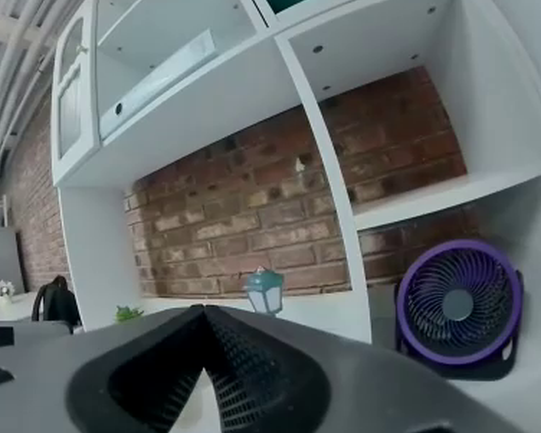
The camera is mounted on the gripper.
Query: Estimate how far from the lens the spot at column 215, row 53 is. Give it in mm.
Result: 270mm.
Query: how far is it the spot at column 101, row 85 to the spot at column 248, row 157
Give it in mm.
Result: 454mm.
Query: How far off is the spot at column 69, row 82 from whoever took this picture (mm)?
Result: 413mm.
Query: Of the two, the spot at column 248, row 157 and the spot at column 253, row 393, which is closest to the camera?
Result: The spot at column 253, row 393.
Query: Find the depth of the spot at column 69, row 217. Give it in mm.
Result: 483mm.
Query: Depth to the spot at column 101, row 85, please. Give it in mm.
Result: 385mm.
